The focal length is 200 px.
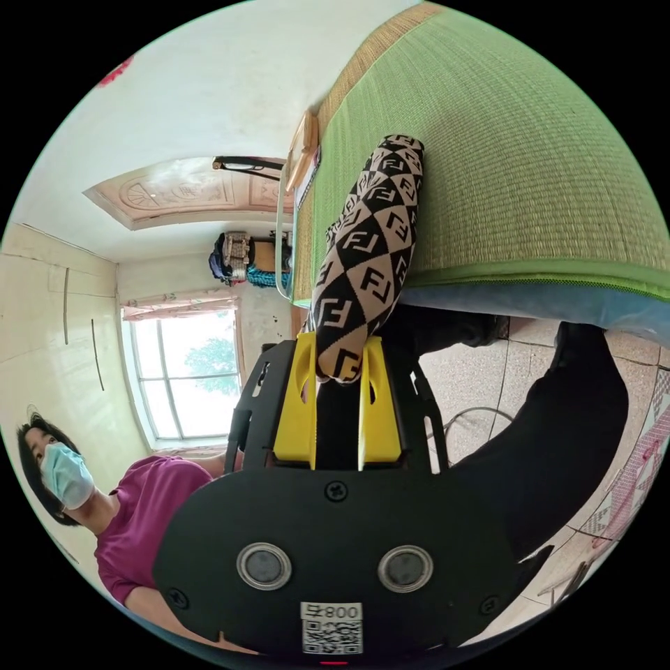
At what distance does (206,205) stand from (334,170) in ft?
7.03

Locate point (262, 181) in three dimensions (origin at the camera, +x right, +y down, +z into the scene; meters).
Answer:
(-0.751, -1.584, 1.473)

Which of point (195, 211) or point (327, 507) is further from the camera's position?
point (195, 211)

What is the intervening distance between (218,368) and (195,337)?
0.81 metres

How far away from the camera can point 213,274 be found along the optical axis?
2635 mm

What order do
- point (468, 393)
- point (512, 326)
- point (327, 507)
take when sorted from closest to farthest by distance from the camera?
point (327, 507), point (512, 326), point (468, 393)

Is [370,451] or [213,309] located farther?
[213,309]

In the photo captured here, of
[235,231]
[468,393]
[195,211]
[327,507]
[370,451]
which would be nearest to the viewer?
[327,507]

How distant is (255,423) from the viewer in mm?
67

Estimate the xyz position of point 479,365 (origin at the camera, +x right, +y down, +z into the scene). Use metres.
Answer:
(0.659, 0.112, 0.771)

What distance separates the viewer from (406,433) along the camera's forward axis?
0.07 meters

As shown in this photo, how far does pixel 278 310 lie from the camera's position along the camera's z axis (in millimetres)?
3673

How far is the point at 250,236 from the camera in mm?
2572

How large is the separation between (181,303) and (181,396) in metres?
2.09

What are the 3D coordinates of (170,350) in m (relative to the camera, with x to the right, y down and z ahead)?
(-3.434, 0.178, 3.140)

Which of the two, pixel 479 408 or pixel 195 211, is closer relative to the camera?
pixel 479 408

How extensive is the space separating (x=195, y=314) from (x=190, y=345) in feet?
2.44

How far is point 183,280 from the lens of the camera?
2.80m

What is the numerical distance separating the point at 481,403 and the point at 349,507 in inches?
40.28

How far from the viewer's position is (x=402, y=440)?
0.06 metres

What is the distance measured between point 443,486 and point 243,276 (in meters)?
3.29

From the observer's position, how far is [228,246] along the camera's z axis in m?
2.26

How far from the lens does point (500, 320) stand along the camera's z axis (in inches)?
25.73
